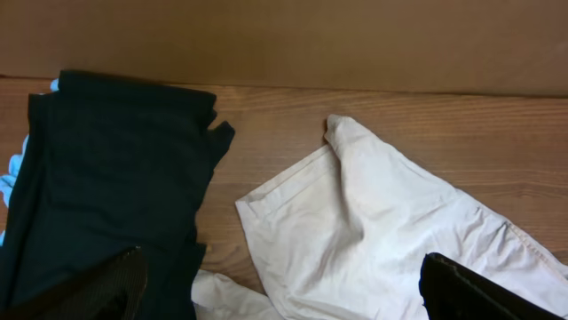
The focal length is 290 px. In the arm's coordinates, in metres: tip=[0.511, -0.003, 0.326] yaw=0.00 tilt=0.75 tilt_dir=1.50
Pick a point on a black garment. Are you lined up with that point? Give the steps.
Black garment: pixel (125, 152)
Where the gripper would land if it went straight down: (267, 251)
Offset right in the image: about -0.208 m
Offset up in the image: about 0.132 m
Image right, in the arm's axes = (cos(yaw), sin(yaw)) = (cos(0.00), sin(0.00)) = (1.000, 0.000)
Image up, in the arm's axes = (-sin(yaw), cos(yaw)) = (0.000, 1.000)
Move = offset right * image right + offset up * image up = -0.208 * (1.000, 0.000) + 0.132 * (0.000, 1.000) = (-0.208, 0.132) m
New position = tip + move = (0.511, -0.003) + (-0.208, 0.132) = (0.303, 0.129) m
Length of the move = sqrt((-0.208)^2 + 0.132^2) = 0.246 m
Lined up (within 0.02 m)? 0.246 >= 0.02, so no
